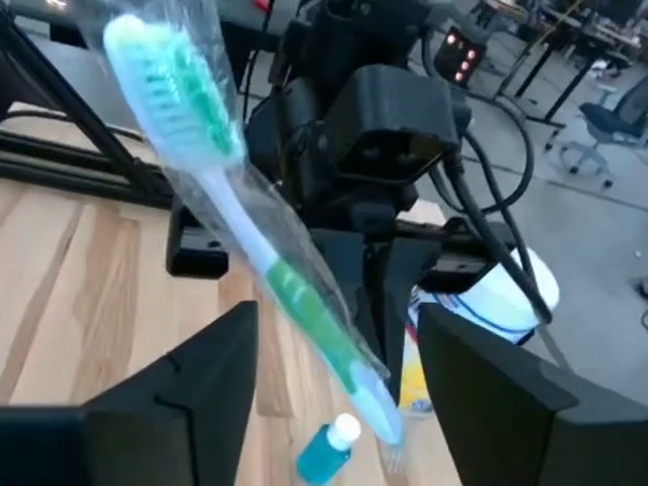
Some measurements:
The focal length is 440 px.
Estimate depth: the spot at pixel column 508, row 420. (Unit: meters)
About 0.069 m from the camera.

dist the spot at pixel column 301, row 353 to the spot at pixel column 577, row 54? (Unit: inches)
About 209.1 in, straight-line.

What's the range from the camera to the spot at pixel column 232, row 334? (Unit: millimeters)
84 mm or so.

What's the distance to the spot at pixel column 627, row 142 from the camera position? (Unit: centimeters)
396.8 cm from the camera.

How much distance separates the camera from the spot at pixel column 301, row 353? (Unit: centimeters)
Estimated at 52.0 cm.

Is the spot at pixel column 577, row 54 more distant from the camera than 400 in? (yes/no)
no

